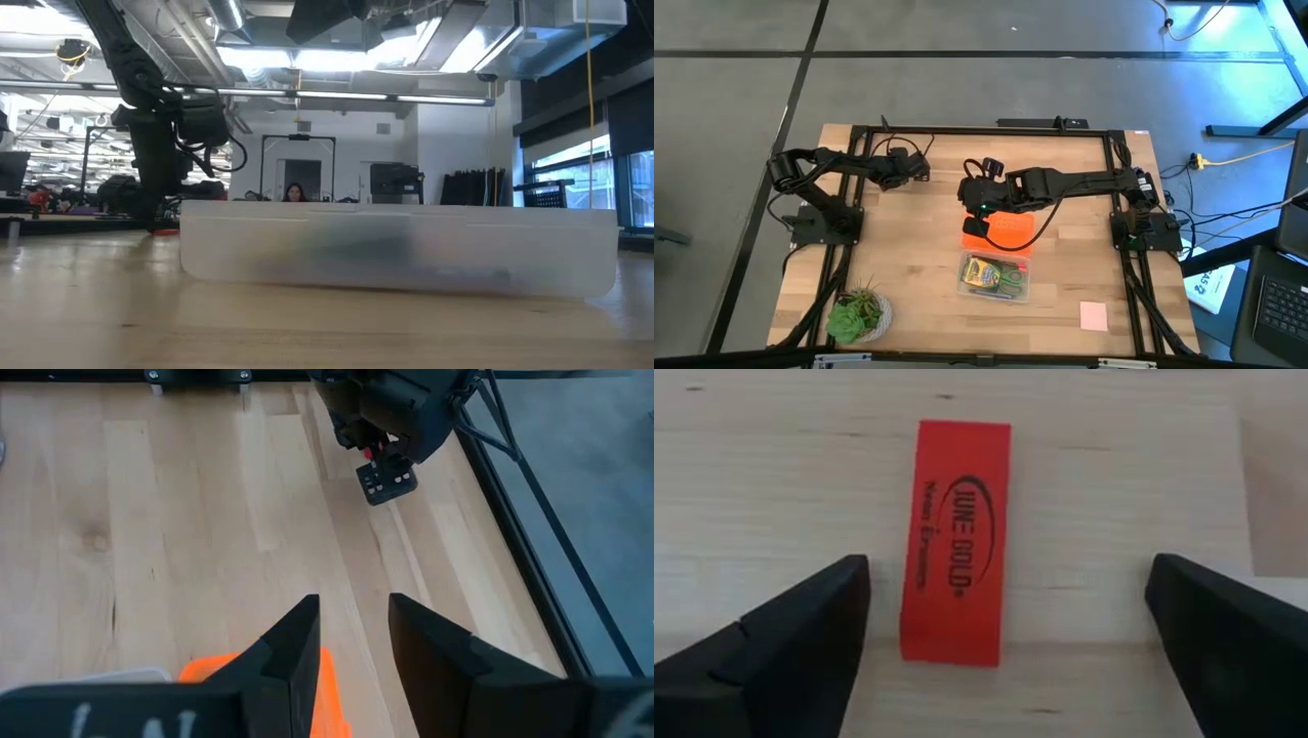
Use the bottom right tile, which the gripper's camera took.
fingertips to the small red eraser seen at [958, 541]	1.0 centimeters to the left / 1.1 centimeters up / 0.2 centimeters back
